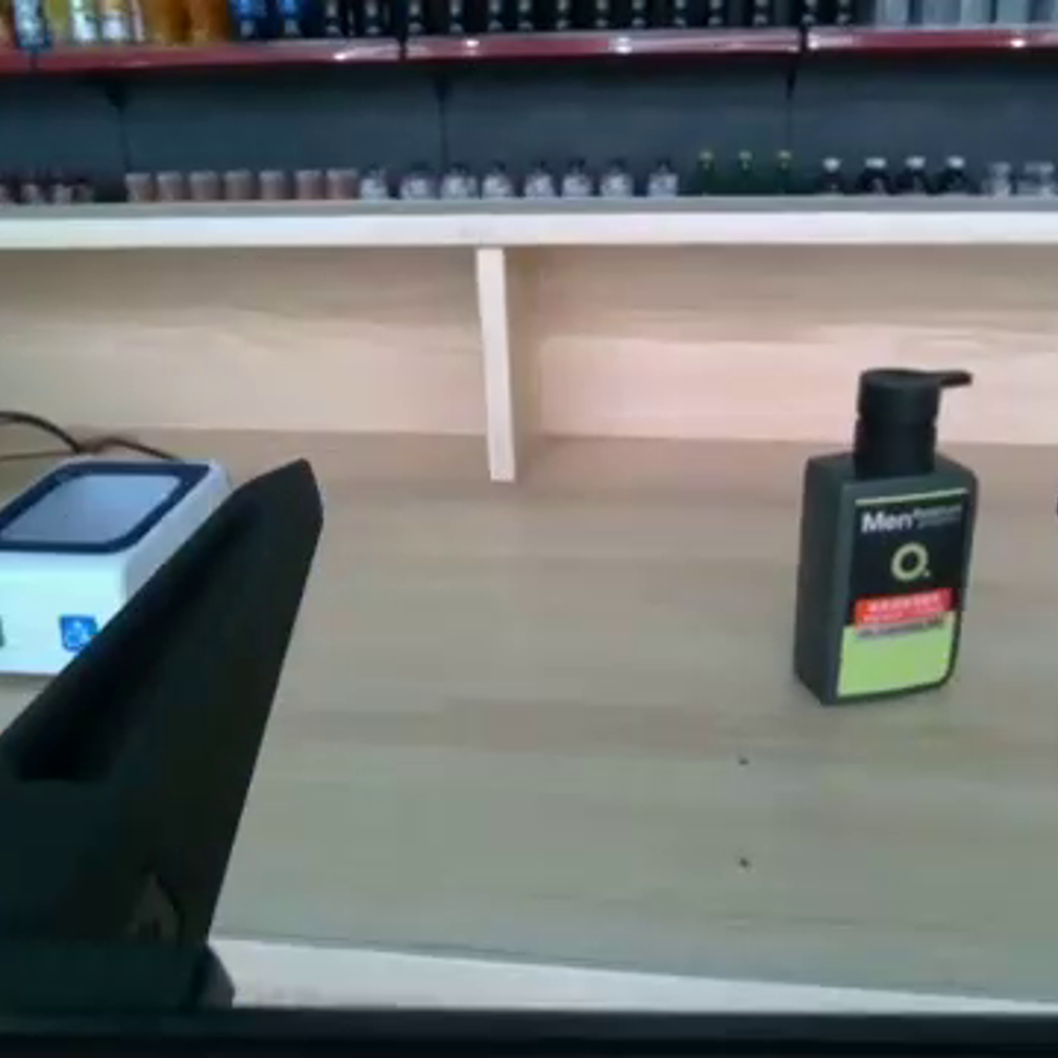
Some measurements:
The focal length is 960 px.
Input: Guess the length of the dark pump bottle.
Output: approximately 5.0 inches
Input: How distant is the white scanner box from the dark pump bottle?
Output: approximately 12.9 inches
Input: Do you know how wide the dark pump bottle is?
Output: approximately 2.6 inches
